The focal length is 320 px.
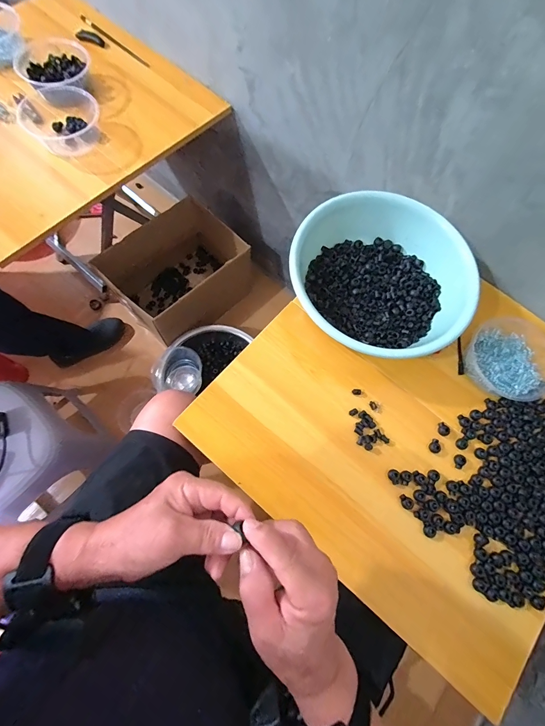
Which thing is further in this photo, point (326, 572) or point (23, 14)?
point (23, 14)

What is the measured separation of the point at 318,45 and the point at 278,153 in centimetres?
22.9

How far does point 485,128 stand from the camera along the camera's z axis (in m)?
0.463

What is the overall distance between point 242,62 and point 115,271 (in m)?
0.653

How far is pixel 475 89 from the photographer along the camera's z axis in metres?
0.444

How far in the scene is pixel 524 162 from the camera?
0.459 meters

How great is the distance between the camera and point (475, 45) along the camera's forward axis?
0.416 m

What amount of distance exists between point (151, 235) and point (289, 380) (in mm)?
772

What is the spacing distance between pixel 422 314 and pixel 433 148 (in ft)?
0.896

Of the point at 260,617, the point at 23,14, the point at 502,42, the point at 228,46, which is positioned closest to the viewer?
the point at 260,617

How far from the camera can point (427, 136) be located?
52.8 cm

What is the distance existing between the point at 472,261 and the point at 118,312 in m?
1.007

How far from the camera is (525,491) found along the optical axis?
1.608 feet

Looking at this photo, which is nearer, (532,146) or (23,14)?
(532,146)

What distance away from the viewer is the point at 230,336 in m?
1.074

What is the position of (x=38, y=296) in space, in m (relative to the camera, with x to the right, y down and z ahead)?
(-1.016, -0.285, 1.419)

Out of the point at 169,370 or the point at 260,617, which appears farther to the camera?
the point at 169,370

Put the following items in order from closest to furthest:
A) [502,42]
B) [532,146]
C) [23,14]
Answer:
[502,42]
[532,146]
[23,14]

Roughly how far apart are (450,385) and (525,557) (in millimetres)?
271

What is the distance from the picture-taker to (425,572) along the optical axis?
458mm

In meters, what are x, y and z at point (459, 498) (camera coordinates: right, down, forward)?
(0.289, 0.211, 0.486)

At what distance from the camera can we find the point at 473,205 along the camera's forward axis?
554 mm

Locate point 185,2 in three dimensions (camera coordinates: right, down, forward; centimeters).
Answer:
(-17.9, -74.2, 67.5)
